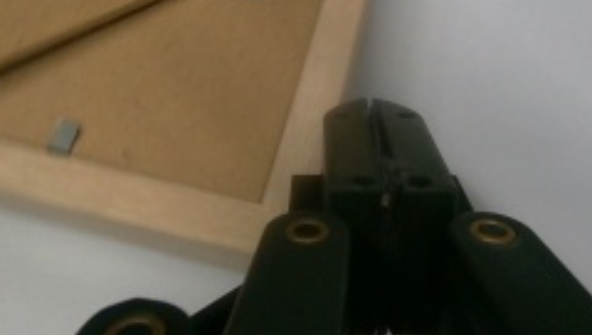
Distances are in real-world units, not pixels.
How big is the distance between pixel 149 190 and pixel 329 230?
0.143 feet

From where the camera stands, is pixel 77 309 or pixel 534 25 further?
pixel 534 25

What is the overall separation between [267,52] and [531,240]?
7.2 cm

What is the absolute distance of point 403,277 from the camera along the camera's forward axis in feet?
0.246

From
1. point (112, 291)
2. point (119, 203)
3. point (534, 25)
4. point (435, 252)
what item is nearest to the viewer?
point (435, 252)

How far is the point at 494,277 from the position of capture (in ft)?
0.200

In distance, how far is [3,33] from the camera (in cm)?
11.3

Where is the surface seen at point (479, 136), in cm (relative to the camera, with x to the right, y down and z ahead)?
(4.6, -0.8, 13.3)

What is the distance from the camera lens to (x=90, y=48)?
117 millimetres

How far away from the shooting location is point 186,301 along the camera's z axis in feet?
0.397

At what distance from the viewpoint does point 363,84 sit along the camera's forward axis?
0.139m

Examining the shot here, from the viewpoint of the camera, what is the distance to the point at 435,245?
0.074 m

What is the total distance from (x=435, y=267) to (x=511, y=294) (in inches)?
0.68

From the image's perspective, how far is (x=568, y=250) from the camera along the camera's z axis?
12.2 centimetres

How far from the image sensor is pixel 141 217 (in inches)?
3.91

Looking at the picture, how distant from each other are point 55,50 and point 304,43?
0.054m

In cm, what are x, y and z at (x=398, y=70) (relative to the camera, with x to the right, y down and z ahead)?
(2.7, -2.6, 14.0)

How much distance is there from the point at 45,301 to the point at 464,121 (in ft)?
0.350

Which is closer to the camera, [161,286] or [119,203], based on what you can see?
[119,203]

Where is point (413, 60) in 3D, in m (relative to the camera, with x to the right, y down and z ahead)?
(0.032, -0.029, 0.141)

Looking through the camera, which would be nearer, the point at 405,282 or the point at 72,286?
the point at 405,282

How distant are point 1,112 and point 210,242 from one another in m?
0.057

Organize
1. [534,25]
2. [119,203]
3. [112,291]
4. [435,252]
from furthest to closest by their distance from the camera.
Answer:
[534,25] → [112,291] → [119,203] → [435,252]
